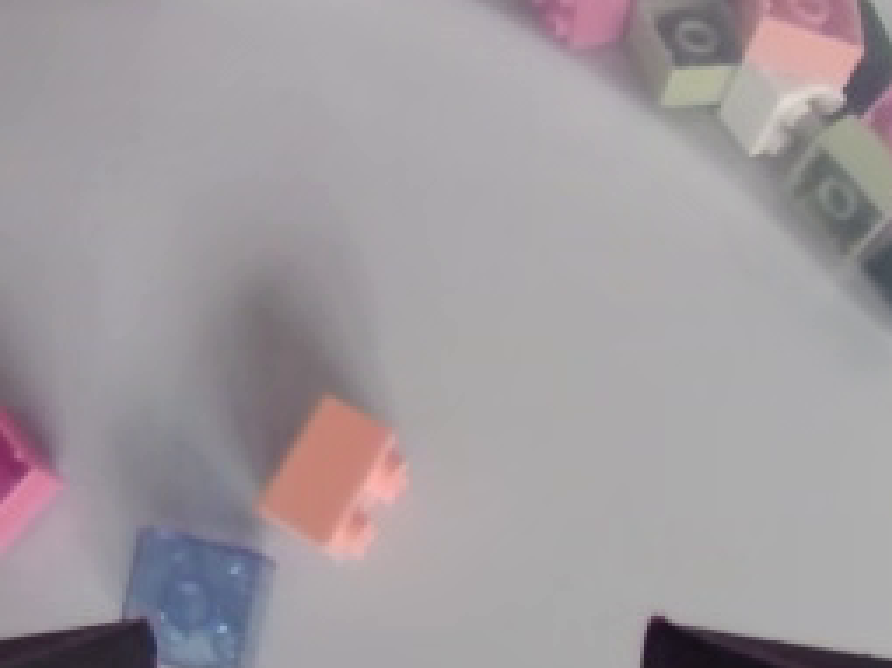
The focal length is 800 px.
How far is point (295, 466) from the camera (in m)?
0.179
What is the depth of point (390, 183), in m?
0.231
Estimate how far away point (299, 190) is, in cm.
23.2
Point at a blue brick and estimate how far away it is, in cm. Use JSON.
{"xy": [197, 603], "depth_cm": 18.1}
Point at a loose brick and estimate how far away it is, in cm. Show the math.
Location: (337, 473)
Edge pixels: (305, 535), (375, 418)
Apparent size = √((375 - 305)² + (535 - 418)²) = 136 px
True size ≈ 3.1 cm
Depth = focal length × true size / apparent size = 800 × 3.1 / 136 = 18.2 cm
